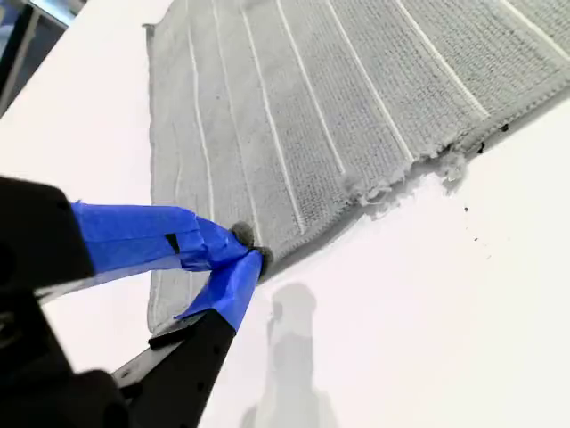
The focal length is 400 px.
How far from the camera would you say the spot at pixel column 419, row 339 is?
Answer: Around 0.121 m.
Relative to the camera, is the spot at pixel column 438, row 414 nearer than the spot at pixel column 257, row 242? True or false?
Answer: True.
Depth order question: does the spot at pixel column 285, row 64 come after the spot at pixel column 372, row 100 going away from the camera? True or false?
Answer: True.
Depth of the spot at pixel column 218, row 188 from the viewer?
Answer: Around 0.206 m.
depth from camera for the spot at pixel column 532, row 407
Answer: Around 0.098 m.
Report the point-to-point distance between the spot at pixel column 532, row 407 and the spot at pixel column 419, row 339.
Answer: Around 0.032 m.
